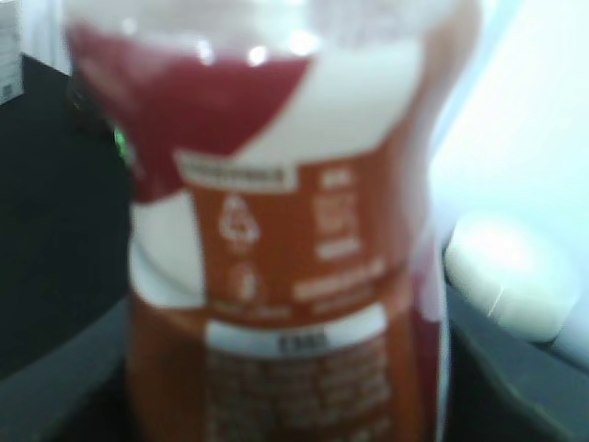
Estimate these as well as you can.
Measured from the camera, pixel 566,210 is 35 cm away.
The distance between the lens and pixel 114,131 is 38 cm.
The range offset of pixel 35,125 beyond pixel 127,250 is 7 cm.
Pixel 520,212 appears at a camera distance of 37 cm.
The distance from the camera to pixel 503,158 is 35 cm.
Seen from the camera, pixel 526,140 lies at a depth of 34 cm.
